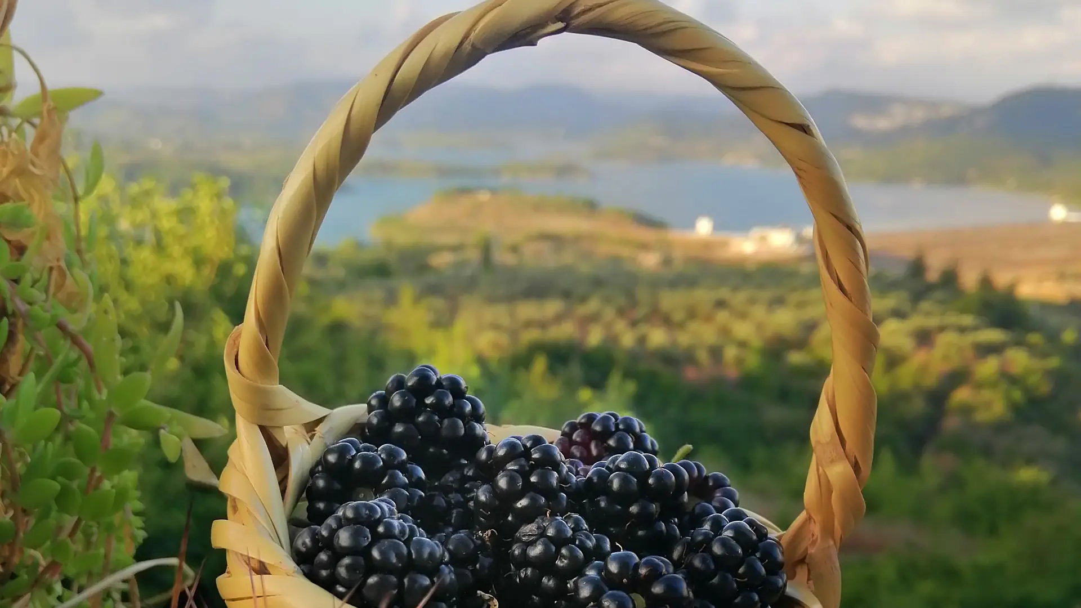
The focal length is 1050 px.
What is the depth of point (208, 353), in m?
0.23
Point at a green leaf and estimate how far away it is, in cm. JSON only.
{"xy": [57, 99], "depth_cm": 15.4}
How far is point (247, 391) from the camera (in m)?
0.16
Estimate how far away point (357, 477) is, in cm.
16.9
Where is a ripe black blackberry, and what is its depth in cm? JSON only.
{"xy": [375, 557], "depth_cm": 15.2}
